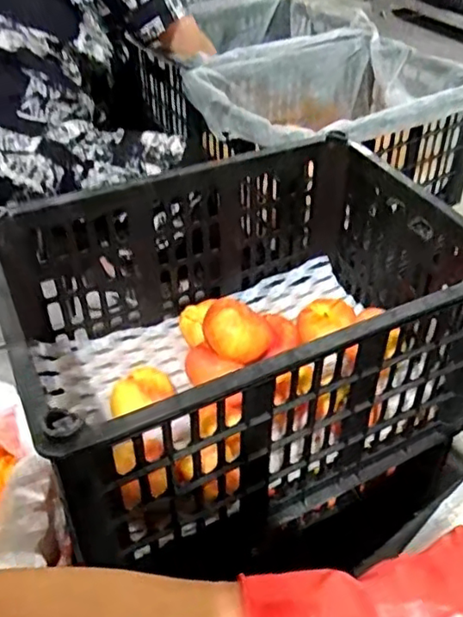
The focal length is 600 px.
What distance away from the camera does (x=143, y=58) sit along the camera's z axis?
49.54 inches

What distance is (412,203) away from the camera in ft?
2.42

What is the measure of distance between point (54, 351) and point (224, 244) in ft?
0.88

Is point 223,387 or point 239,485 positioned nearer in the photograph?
point 223,387

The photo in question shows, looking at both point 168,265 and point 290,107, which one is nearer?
point 168,265

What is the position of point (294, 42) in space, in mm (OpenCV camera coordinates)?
(135, -569, 1224)

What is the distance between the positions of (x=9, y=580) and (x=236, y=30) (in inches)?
59.27

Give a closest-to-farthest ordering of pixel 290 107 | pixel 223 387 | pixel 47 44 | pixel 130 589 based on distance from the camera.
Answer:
pixel 130 589 < pixel 223 387 < pixel 47 44 < pixel 290 107

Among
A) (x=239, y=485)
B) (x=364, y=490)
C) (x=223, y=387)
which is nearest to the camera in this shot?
(x=223, y=387)

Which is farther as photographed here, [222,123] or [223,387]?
[222,123]

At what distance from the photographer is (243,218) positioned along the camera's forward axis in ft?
2.82

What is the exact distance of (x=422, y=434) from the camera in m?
0.77

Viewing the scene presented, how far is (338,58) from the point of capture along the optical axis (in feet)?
4.25

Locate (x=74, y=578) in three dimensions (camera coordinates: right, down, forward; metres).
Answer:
(-0.083, 0.142, 0.335)

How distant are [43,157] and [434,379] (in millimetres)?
733

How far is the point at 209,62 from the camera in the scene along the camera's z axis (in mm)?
1139

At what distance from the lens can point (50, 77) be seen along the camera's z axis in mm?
1024

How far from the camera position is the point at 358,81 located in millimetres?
1330

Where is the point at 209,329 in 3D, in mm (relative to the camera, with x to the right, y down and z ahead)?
(-27, 24, 749)

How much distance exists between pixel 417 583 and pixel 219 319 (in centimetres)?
43.7

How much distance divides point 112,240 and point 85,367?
0.17m

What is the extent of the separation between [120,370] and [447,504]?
1.591 ft

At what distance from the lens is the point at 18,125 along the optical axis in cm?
104.0
